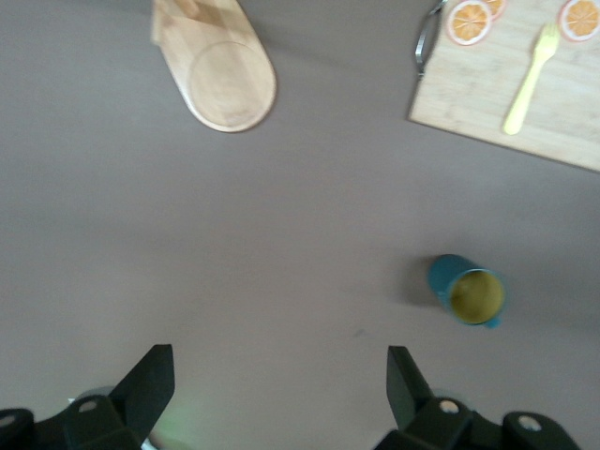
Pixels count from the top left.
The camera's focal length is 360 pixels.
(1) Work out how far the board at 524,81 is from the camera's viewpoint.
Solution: 20.5 in
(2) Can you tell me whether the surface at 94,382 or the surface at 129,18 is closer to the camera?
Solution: the surface at 129,18
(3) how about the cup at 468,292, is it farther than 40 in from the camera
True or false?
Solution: false
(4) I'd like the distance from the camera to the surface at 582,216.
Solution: 22.4 in
